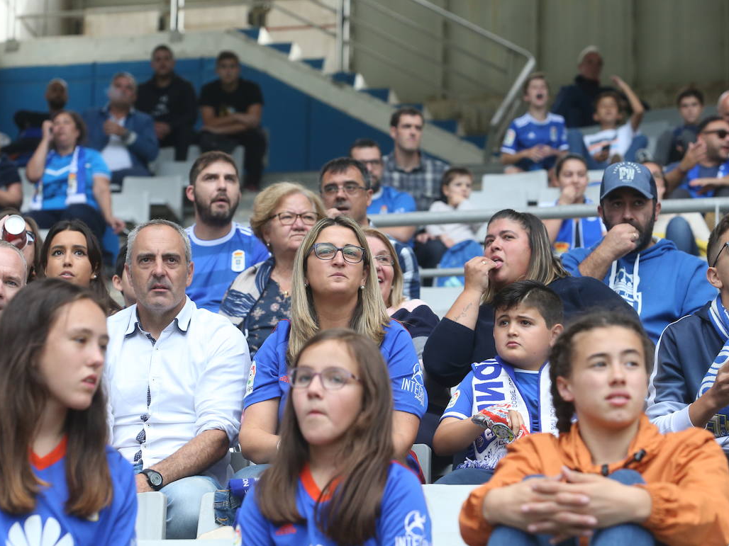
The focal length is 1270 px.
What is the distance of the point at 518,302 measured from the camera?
3.54 meters

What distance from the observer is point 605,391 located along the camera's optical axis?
253 cm

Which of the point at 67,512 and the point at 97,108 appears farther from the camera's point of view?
the point at 97,108

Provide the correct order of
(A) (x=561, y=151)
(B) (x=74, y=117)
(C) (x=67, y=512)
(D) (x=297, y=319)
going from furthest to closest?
(A) (x=561, y=151) → (B) (x=74, y=117) → (D) (x=297, y=319) → (C) (x=67, y=512)

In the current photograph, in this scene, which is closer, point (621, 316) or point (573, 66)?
point (621, 316)

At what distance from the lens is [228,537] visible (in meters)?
2.98

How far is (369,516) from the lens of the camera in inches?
97.7

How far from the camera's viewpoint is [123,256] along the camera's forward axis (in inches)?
183

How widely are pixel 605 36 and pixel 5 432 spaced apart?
1017cm

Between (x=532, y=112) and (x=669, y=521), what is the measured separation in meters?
6.69

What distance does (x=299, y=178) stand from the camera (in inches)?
392

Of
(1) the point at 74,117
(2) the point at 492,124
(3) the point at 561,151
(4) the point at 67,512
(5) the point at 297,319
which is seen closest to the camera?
(4) the point at 67,512

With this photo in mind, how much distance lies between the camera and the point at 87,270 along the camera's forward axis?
438 centimetres

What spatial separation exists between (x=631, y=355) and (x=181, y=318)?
164 centimetres

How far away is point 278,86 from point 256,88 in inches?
63.9

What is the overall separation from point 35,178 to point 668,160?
156 inches

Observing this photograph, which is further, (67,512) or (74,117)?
(74,117)

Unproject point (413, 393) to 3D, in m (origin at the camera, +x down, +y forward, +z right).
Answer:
(0.31, 3.29, 0.13)

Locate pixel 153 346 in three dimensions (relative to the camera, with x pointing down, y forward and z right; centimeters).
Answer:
(22, 376, -63)

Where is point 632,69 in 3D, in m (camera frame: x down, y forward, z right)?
(-1.86, 11.60, 2.44)

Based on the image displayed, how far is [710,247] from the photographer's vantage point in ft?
12.9

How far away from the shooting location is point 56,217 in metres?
7.05

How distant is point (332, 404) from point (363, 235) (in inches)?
42.9
